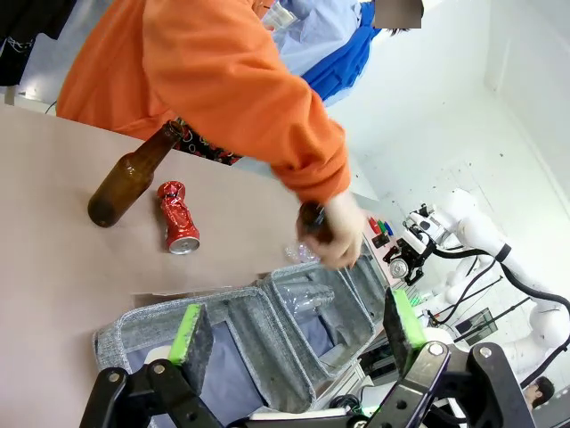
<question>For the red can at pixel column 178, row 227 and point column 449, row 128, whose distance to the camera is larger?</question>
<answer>Point column 449, row 128 is the farther one.</answer>
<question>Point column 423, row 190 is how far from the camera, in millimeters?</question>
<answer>I'd estimate 3460 mm.</answer>
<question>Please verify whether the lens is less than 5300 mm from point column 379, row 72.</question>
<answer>yes</answer>
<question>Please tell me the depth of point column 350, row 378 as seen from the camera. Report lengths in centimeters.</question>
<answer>That's 100.7 cm.</answer>
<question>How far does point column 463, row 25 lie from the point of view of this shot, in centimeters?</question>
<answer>I'd say 198.4 cm.</answer>
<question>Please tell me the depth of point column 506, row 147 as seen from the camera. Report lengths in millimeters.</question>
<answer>That's 2929 mm.</answer>
